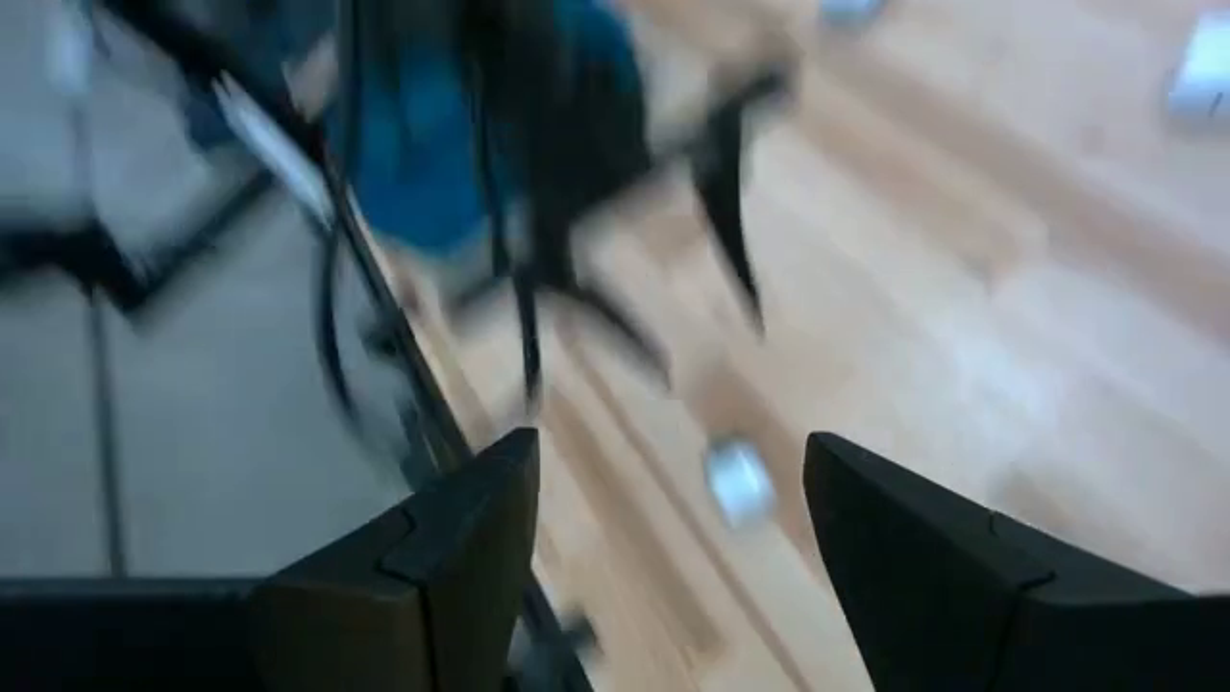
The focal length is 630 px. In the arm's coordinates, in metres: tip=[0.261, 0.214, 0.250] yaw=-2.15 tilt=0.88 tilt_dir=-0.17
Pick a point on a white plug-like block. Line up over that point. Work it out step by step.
White plug-like block: pixel (1198, 97)
Going straight down, the gripper lands at: (848, 573)
Gap right in the image ~ 0.208 m
Gap up in the image ~ 0.228 m
Image right, in the arm's axes = (cos(yaw), sin(yaw)) = (cos(-2.15), sin(-2.15)) = (-0.547, -0.837)
Image up, in the arm's axes = (-sin(yaw), cos(yaw)) = (0.837, -0.547)
Move = gap right * image right + gap up * image up = 0.208 * (-0.547, -0.837) + 0.228 * (0.837, -0.547) = (0.077, -0.299) m
New position = tip + move = (0.261, 0.214) + (0.077, -0.299) = (0.338, -0.085) m
Length of the move = sqrt(0.077**2 + (-0.299)**2) = 0.309 m
Lined up before the move (within 0.02 m)? 0.309 >= 0.02, so no
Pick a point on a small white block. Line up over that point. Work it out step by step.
Small white block: pixel (737, 477)
Going straight down, the gripper lands at: (848, 573)
Gap right in the image ~ -0.053 m
Gap up in the image ~ 0.053 m
Image right, in the arm's axes = (cos(yaw), sin(yaw)) = (cos(-2.15), sin(-2.15)) = (-0.547, -0.837)
Image up, in the arm's axes = (-sin(yaw), cos(yaw)) = (0.837, -0.547)
Move = gap right * image right + gap up * image up = -0.053 * (-0.547, -0.837) + 0.053 * (0.837, -0.547) = (0.073, 0.015) m
New position = tip + move = (0.261, 0.214) + (0.073, 0.015) = (0.334, 0.229) m
Length of the move = sqrt(0.073**2 + 0.015**2) = 0.075 m
Lined up before the move (within 0.02 m)? 0.075 >= 0.02, so no
